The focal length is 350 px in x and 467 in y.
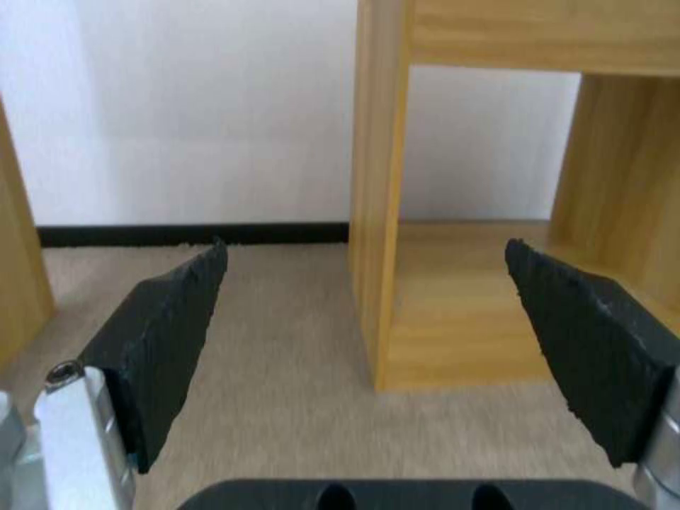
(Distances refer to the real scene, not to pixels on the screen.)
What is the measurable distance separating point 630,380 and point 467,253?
0.711 meters

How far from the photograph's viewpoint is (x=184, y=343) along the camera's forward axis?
93 mm

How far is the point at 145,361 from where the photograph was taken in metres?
0.076

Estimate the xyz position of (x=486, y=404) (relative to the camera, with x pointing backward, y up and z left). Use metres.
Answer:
(-0.545, -0.181, -0.235)

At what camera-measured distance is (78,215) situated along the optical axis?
90.9cm

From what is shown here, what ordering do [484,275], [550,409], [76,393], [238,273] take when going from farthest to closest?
[238,273] → [484,275] → [550,409] → [76,393]

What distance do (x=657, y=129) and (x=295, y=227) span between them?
2.604 feet

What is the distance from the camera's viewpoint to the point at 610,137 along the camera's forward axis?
2.353 feet

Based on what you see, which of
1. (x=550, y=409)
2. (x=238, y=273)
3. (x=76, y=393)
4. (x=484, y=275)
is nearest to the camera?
(x=76, y=393)

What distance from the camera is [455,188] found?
992 millimetres

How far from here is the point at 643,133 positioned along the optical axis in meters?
0.648

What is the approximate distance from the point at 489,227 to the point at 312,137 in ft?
1.617

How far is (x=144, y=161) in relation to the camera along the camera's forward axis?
885mm

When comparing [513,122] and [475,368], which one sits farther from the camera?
[513,122]

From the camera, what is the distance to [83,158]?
34.16 inches

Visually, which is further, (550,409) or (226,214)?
(226,214)

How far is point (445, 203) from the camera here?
39.45 inches

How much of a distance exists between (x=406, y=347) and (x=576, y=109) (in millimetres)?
645

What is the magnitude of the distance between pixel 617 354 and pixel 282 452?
1.510 feet

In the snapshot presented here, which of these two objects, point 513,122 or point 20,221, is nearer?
point 20,221

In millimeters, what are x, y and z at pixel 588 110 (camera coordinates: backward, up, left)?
(-777, 243, -567)

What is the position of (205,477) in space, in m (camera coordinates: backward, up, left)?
(-0.444, -0.218, 0.174)

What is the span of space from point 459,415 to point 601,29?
0.430 metres
